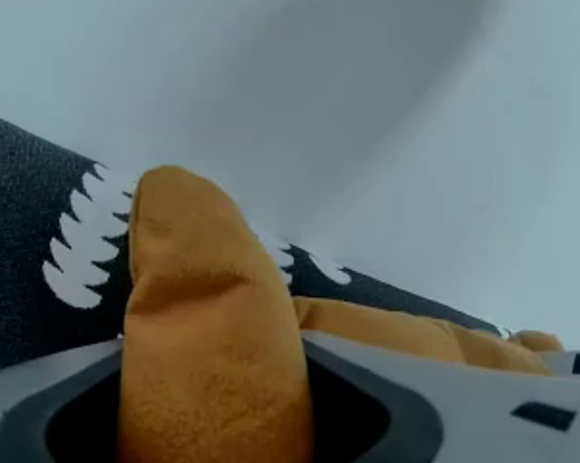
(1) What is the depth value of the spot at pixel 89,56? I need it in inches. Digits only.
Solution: 6.4
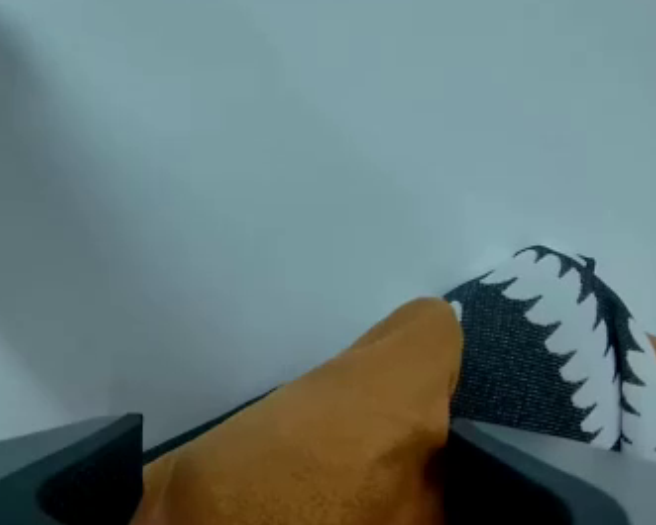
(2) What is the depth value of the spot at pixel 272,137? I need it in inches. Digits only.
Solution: 5.8
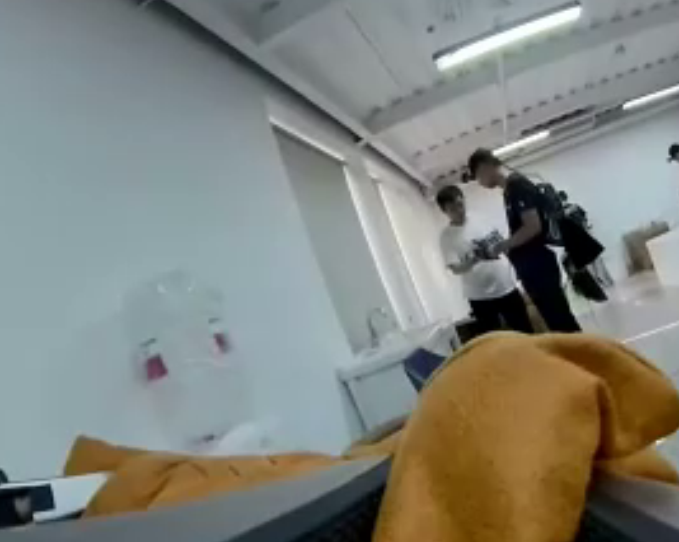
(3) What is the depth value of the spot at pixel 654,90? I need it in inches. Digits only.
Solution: 136.7
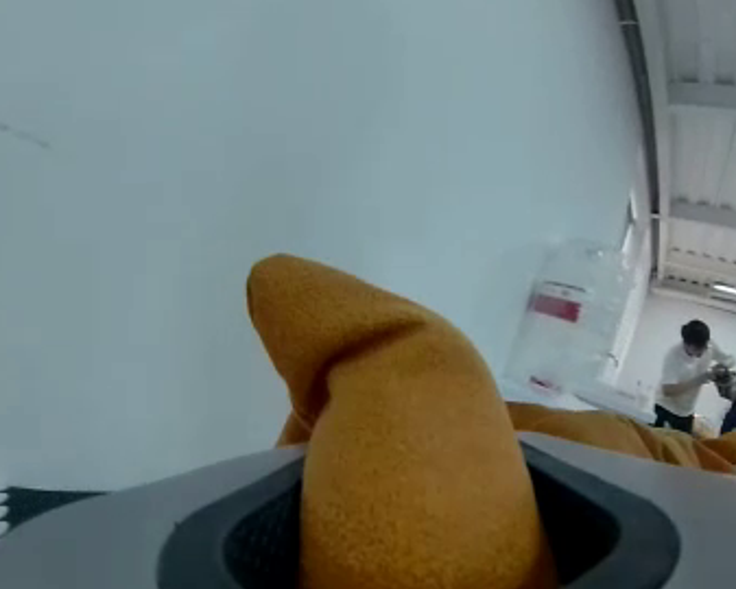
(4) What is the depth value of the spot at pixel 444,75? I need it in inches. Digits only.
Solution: 18.7
